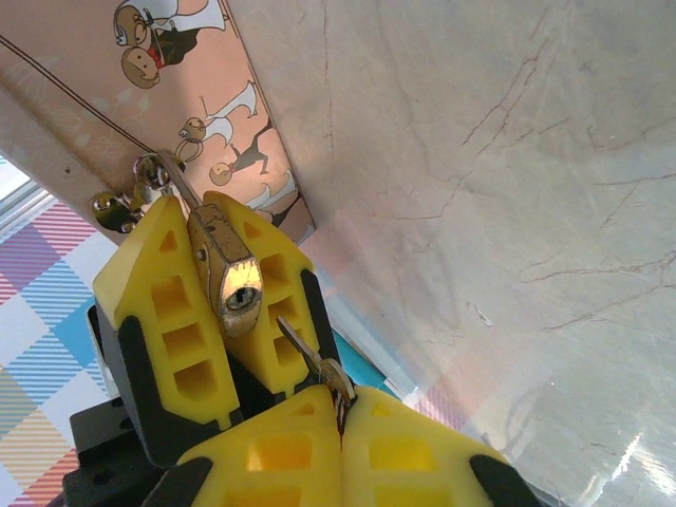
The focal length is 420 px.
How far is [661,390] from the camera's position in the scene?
0.356 feet

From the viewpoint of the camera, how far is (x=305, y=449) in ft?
0.232

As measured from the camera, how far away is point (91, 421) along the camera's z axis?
0.144 m

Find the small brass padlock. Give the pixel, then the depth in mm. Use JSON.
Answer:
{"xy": [227, 275], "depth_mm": 104}

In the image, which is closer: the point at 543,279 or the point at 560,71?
the point at 560,71

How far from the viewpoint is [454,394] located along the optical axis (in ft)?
0.998

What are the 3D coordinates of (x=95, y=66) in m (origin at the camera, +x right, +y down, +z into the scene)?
(-0.071, -0.057, 0.123)

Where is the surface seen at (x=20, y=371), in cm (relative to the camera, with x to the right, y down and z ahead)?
(-51.2, 19.1, 67.3)

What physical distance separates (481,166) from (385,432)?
0.215 ft

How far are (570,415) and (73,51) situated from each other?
216mm

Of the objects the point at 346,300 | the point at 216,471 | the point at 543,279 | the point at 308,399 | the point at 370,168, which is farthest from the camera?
the point at 346,300

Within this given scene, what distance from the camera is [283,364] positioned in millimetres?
124

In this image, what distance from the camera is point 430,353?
10.69 inches

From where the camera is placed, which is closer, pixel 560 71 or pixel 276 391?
pixel 560 71

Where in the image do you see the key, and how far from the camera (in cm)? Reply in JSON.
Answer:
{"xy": [301, 346], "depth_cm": 12.6}

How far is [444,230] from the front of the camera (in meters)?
0.139

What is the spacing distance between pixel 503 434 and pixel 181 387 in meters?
0.244

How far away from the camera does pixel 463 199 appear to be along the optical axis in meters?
0.116

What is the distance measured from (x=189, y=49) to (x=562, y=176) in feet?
0.403
